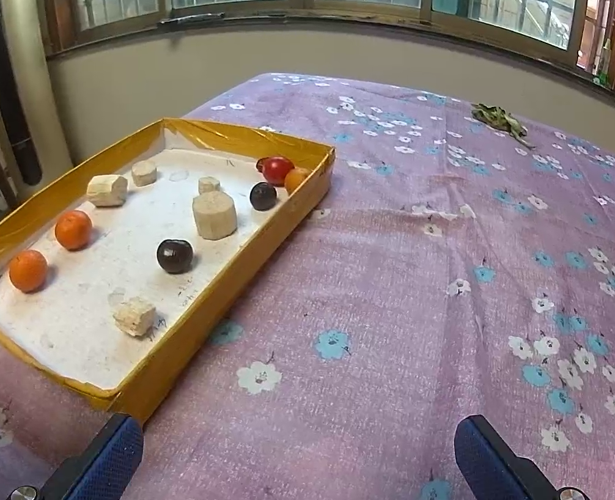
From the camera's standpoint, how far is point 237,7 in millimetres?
1365

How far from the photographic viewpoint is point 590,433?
173 millimetres

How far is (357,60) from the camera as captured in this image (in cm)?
129.0

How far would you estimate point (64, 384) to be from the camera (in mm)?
153

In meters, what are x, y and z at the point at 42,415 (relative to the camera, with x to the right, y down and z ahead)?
(-0.168, 0.098, 0.177)

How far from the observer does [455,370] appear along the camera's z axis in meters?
0.21

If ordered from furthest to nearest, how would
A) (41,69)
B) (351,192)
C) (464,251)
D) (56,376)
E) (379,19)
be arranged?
(41,69)
(379,19)
(351,192)
(464,251)
(56,376)

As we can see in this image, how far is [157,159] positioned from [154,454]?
355 millimetres

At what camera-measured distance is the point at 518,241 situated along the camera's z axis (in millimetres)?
326

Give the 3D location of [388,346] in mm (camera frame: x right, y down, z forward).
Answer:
(52, 61, 230)

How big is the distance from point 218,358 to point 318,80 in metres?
0.66

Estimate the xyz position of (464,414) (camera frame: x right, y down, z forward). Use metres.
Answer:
(0.093, 0.092, 0.191)

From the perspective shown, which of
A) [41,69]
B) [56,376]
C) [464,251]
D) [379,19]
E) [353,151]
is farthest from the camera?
[41,69]

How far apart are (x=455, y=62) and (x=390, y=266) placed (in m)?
1.24

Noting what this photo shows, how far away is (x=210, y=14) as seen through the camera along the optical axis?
1.29 m

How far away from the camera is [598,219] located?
0.39m

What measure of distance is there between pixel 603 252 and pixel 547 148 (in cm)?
31.5

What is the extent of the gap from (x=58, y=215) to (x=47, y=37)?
1940 mm

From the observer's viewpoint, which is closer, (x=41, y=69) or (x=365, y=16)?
(x=365, y=16)

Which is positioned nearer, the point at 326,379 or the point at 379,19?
the point at 326,379

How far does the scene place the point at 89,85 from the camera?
5.168ft

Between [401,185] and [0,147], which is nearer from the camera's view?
[401,185]

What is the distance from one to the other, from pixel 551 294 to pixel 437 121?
404mm
